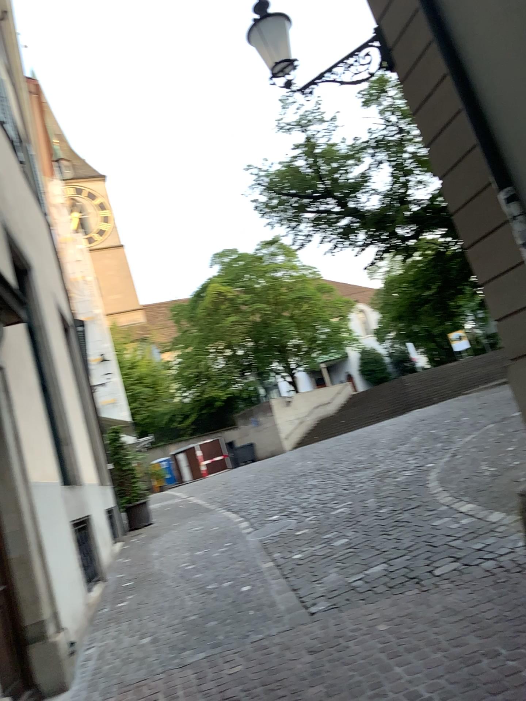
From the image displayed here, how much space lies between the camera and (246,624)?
4.38 metres

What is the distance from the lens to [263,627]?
426 centimetres

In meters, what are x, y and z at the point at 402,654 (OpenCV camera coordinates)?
(0.78, 1.71, 3.27)

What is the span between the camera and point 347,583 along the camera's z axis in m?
4.67

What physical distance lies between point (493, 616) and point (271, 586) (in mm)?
2058

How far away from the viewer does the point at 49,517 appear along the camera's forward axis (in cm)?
473

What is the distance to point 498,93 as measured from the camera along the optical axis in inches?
152

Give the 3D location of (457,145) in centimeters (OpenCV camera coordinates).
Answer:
(149, -156, 448)

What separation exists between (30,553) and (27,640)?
0.60 metres

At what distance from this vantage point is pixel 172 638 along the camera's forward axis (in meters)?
4.45

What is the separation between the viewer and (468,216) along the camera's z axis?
4.59 m

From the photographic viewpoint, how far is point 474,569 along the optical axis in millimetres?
4250

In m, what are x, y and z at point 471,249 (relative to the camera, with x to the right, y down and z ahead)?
(1.67, -0.80, 4.70)

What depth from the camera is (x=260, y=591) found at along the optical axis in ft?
16.2
